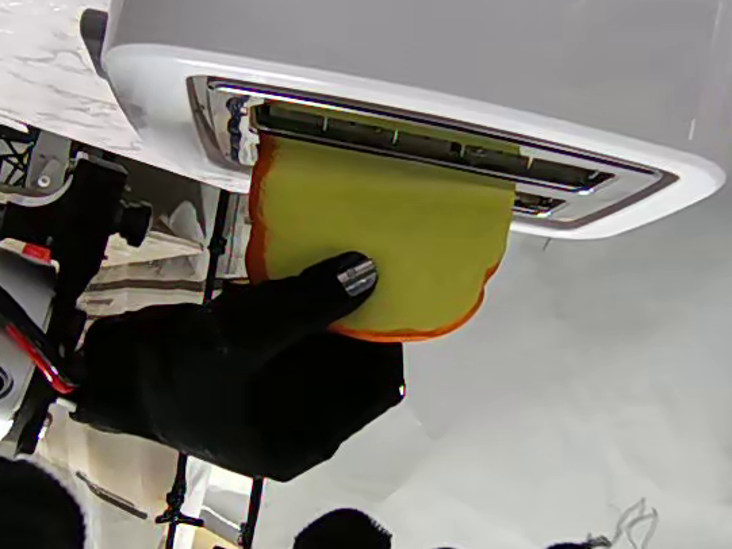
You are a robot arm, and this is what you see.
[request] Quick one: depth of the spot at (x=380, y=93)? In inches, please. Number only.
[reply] 8.8
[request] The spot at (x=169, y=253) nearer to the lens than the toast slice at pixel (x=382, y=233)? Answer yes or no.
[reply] No
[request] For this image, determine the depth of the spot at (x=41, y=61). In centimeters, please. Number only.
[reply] 71.3
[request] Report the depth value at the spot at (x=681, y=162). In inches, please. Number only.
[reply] 9.4
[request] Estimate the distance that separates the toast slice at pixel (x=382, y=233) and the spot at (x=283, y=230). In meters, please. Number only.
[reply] 0.039
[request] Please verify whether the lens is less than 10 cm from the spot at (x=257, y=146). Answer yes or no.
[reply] No
